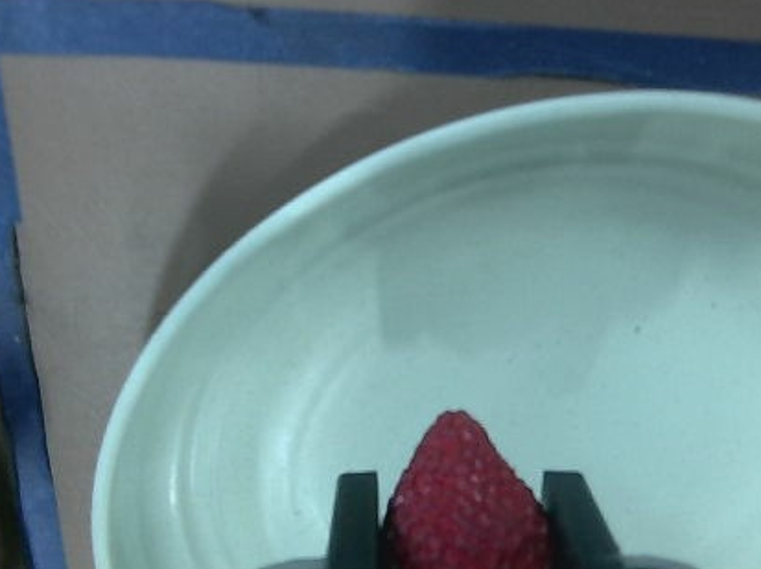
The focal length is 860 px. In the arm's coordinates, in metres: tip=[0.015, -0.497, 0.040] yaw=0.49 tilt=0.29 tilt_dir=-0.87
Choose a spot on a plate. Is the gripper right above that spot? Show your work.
Plate: at (701, 301)
Where the gripper would land: (463, 520)
Error right in the image ≈ 0.050 m
Error up in the image ≈ 0.029 m
Image right, in the arm's axes = (cos(yaw), sin(yaw)) = (cos(0.49), sin(0.49)) = (0.882, 0.471)
Image up, in the arm's axes = (-sin(yaw), cos(yaw)) = (-0.471, 0.882)
Move = error right * image right + error up * image up = 0.050 * (0.882, 0.471) + 0.029 * (-0.471, 0.882) = (0.030, 0.049) m
Goal = tip + move = (0.015, -0.497) + (0.030, 0.049) = (0.045, -0.448) m
Distance to move = sqrt(0.030^2 + 0.049^2) = 0.057 m
Lined up (within 0.02 m)? 0.057 >= 0.02, so no
